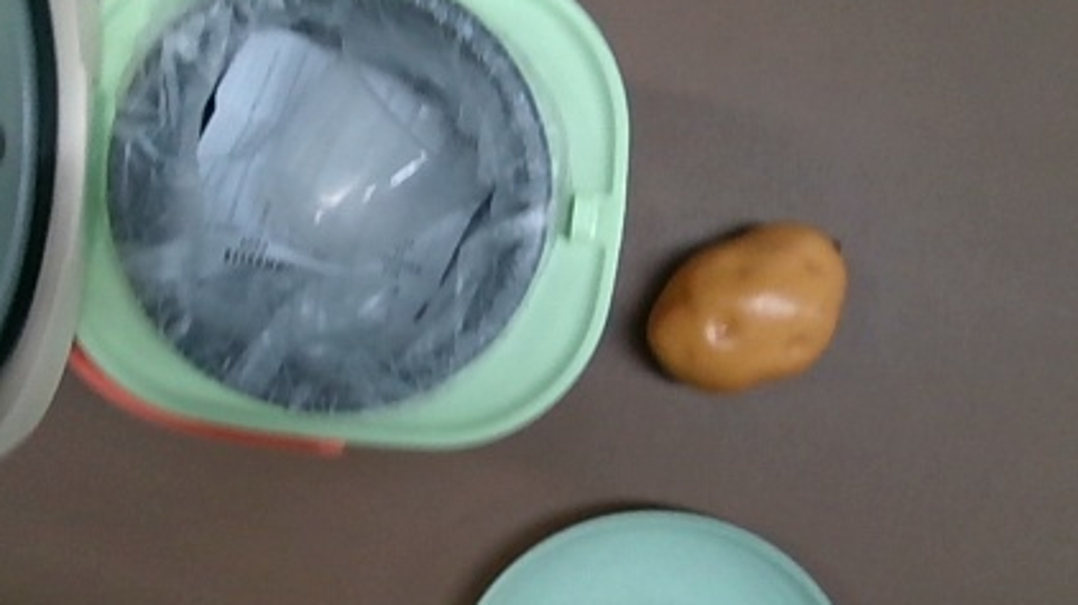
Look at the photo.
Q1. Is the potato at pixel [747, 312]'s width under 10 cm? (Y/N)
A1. Y

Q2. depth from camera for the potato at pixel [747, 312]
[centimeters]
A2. 42.3

